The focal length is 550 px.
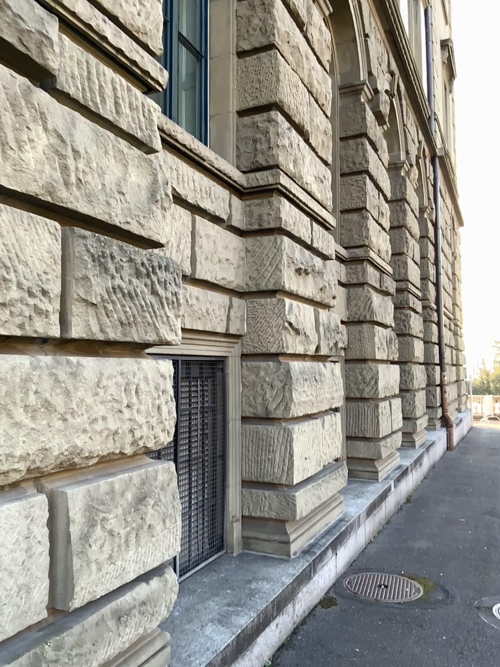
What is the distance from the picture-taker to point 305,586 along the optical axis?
404cm

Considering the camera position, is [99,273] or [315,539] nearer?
[99,273]

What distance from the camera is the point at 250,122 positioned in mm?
4512

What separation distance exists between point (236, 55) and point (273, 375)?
8.72 ft

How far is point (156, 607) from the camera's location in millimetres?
2508

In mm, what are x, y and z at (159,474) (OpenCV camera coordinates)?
(-417, 685, 2566)

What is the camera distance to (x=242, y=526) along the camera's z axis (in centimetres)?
438

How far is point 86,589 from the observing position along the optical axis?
2.11 m

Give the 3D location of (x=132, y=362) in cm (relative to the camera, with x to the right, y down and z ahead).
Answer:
(-52, 16, 250)

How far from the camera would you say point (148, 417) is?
2566mm

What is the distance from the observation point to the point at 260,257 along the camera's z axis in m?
4.49

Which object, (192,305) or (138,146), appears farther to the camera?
(192,305)

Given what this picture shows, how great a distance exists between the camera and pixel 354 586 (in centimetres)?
439

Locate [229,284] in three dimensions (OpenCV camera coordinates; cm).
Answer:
(-15, -33, 427)

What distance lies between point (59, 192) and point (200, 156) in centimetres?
206

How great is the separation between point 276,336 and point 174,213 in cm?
144

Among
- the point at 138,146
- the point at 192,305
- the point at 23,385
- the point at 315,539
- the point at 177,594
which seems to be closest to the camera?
the point at 23,385

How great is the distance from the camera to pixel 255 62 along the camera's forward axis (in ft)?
15.0

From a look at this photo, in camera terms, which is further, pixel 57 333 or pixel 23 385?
pixel 57 333

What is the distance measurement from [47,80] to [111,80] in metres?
0.43

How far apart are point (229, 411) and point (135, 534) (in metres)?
2.02

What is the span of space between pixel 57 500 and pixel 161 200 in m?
1.56

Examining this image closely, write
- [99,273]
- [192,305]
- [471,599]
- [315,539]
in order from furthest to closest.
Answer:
[315,539]
[471,599]
[192,305]
[99,273]
